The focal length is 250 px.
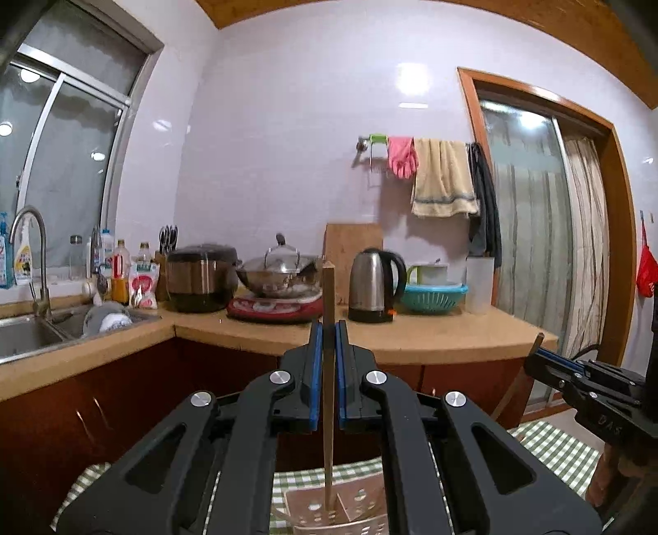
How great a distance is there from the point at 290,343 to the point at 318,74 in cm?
137.5

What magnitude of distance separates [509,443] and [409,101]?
54.89 inches

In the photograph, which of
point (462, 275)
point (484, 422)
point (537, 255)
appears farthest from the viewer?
point (537, 255)

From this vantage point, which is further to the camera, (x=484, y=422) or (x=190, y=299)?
(x=190, y=299)

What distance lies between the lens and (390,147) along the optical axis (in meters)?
0.976

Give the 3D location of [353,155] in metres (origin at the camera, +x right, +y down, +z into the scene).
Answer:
(0.113, -0.521, 1.115)

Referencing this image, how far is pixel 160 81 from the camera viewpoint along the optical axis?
943mm

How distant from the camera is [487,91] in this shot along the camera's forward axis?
105.4cm

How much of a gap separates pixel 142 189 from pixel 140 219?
159 millimetres

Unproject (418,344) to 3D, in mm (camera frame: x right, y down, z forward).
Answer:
(214, 188, 567)

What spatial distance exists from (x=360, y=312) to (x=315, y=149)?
0.820m

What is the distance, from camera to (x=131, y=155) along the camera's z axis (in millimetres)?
916

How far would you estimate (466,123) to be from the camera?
39.38 inches

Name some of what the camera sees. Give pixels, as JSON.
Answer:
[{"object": "pale perforated basket", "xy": [362, 500]}, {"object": "green checked tablecloth", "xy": [555, 449]}, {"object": "light wooden chopstick", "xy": [328, 412]}]

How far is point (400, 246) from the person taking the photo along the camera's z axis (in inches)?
42.98

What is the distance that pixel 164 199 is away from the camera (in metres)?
1.217

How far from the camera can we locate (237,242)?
1227mm
